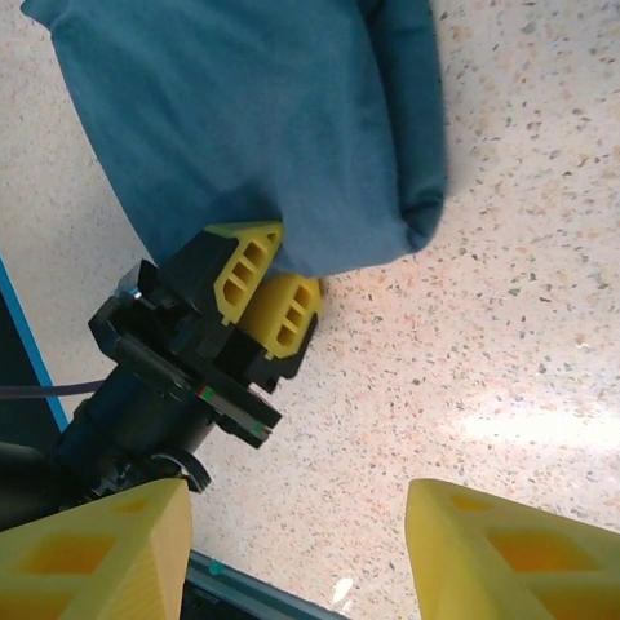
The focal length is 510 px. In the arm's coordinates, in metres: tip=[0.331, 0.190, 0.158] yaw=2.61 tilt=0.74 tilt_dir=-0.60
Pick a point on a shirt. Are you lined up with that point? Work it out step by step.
Shirt: at (251, 116)
Where the gripper would land if lowered vertically: (557, 289)
Offset right in the picture ≈ -0.136 m
Offset up in the picture ≈ 0.060 m
Picture right, in the arm's axes = (cos(yaw), sin(yaw)) = (cos(2.61), sin(2.61)) = (-0.862, 0.507)
Picture up, in the arm's axes = (-sin(yaw), cos(yaw)) = (-0.507, -0.862)
Move = offset right * picture right + offset up * picture up = -0.136 * (-0.862, 0.507) + 0.060 * (-0.507, -0.862) = (0.087, -0.121) m
Target = tip + move = (0.331, 0.190) + (0.087, -0.121) = (0.418, 0.069) m
Distance to move = sqrt(0.087^2 + (-0.121)^2) = 0.149 m
Lined up (within 0.02 m)? 0.149 >= 0.02, so no
